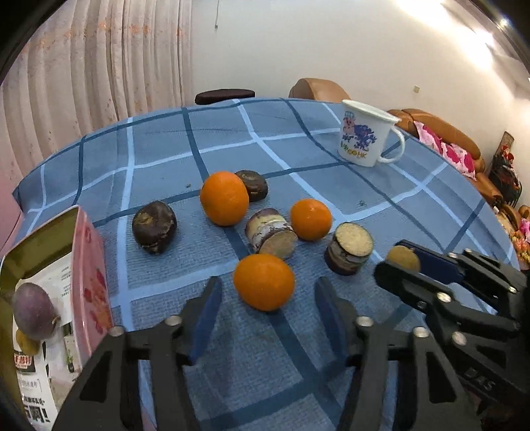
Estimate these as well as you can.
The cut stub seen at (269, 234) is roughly 42 mm across.
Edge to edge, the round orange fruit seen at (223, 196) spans 40 mm.
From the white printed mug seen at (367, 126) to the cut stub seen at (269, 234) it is 242 mm.
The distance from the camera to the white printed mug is 251 mm.
